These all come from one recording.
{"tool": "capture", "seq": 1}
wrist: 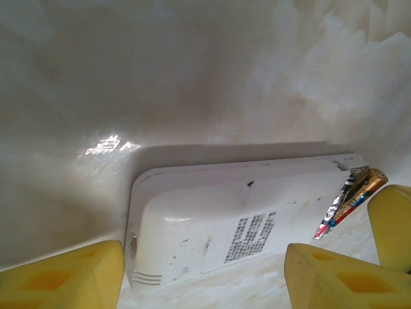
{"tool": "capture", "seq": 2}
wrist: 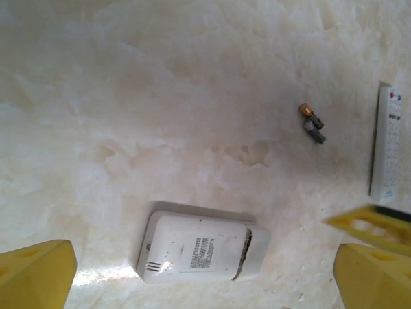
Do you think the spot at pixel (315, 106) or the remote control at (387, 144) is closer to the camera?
The spot at pixel (315, 106)
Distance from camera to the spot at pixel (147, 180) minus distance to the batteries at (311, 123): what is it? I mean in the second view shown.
-10.6 centimetres
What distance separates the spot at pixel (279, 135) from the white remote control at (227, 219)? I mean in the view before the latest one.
4.3 centimetres
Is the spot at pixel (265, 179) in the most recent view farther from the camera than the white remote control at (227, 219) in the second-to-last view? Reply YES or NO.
YES
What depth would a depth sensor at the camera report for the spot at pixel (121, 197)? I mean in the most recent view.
19.5 centimetres
